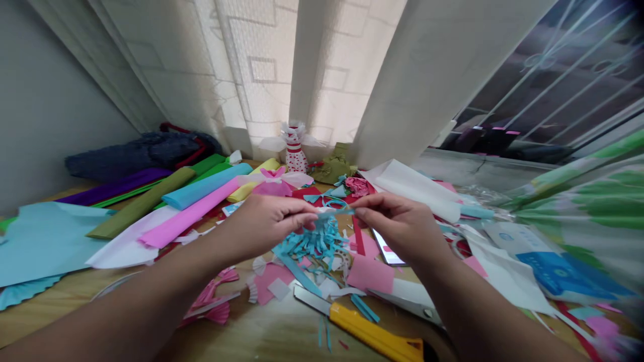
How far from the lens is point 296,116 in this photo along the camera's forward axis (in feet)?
1.449

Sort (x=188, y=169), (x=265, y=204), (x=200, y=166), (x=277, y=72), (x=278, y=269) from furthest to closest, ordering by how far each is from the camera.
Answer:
(x=200, y=166) → (x=188, y=169) → (x=277, y=72) → (x=278, y=269) → (x=265, y=204)

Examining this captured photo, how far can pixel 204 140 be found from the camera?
1.731 ft

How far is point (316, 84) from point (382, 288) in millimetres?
582

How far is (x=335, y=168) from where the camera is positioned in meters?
0.506

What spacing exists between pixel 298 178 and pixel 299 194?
0.096 meters

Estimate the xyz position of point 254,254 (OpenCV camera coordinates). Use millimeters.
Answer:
(-56, 89, 141)

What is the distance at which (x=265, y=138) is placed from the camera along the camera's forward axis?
50.4cm

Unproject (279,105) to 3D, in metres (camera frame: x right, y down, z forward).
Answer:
(-0.111, -0.299, 0.477)

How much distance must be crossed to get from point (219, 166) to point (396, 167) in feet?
1.966

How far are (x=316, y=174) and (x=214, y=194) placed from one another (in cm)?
29.9

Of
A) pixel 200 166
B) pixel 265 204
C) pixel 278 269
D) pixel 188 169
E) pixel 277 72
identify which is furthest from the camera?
pixel 200 166

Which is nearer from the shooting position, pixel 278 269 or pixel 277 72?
pixel 278 269

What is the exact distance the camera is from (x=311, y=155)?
0.604 meters

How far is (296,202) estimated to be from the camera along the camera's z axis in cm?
16.8

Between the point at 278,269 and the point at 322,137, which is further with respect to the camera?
the point at 322,137

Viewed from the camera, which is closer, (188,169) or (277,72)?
(277,72)

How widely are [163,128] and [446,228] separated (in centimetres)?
99.3

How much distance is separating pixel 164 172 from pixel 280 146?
35.4 cm

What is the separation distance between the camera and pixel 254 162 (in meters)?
0.631

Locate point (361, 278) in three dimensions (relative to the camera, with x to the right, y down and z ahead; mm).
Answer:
(80, 237, 284)

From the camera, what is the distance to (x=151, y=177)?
0.440 meters

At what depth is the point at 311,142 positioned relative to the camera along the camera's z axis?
49.5cm
